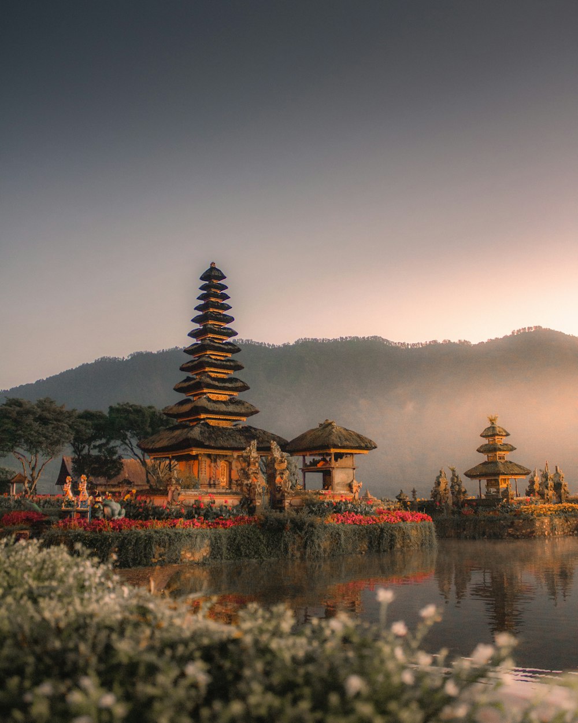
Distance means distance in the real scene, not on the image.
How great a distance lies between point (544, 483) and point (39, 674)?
1661 inches

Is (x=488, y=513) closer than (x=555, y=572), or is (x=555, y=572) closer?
(x=555, y=572)

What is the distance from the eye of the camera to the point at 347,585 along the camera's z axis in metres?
14.4

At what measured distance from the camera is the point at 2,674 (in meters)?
3.75

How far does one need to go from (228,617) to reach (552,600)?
6278 millimetres

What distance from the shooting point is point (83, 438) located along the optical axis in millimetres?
67062

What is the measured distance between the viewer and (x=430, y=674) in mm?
3805

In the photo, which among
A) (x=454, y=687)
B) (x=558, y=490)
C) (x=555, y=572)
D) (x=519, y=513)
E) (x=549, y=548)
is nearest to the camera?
(x=454, y=687)

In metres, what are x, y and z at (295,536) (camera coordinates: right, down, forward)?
(0.19, 5.49, 20.89)

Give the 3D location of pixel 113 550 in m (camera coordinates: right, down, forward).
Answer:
(-4.31, 4.64, 16.36)

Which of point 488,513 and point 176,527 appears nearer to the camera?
point 176,527

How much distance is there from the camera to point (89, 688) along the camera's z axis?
306 centimetres

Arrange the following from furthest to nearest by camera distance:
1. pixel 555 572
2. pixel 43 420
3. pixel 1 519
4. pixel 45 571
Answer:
pixel 43 420, pixel 1 519, pixel 555 572, pixel 45 571

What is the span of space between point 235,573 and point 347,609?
608 cm

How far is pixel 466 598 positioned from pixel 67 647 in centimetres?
1011

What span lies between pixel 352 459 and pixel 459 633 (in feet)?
93.1

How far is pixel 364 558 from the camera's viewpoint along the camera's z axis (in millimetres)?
21266

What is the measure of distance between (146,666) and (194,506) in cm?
1980

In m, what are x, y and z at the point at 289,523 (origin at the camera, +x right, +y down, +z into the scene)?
(0.01, 5.07, 20.86)

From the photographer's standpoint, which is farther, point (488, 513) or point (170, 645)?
point (488, 513)

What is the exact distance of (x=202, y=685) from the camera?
3395 mm

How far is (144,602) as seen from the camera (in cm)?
505

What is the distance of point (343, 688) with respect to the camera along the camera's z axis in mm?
3447
